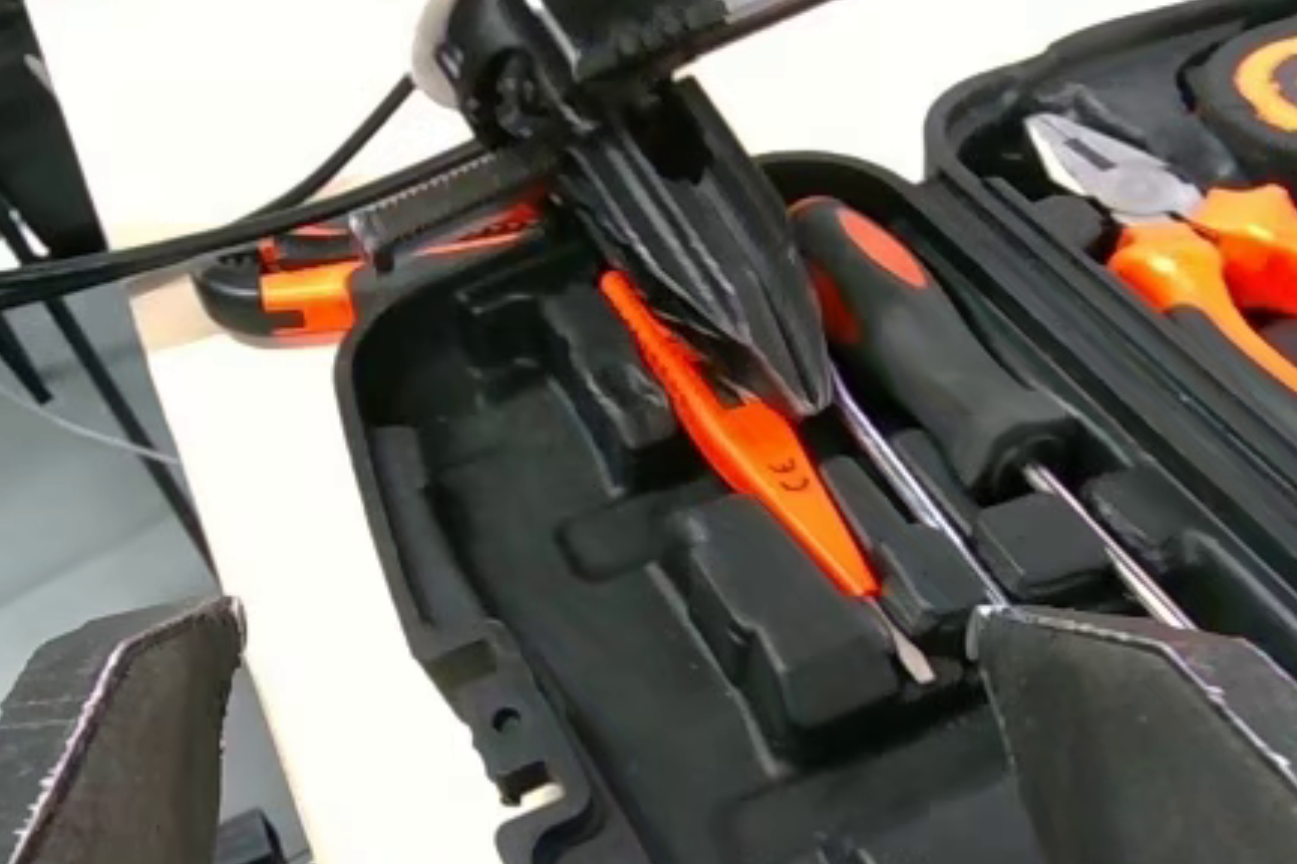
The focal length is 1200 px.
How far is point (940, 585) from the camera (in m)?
0.209
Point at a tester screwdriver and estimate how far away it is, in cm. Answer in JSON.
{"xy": [895, 329], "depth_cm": 24.5}
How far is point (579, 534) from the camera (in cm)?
24.9
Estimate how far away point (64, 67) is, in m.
0.431
